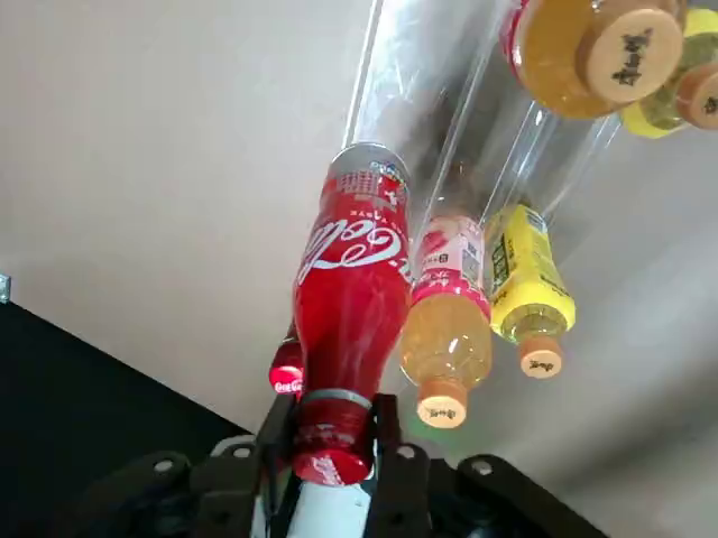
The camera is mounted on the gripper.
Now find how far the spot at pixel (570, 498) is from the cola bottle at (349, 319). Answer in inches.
31.2 in.
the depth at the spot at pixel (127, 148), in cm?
54.9 cm.
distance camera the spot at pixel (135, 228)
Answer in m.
0.617 m.
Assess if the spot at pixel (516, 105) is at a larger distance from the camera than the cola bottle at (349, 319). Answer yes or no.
Yes.
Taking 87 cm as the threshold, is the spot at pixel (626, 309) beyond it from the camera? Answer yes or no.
No.
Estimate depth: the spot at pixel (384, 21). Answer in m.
0.416 m.
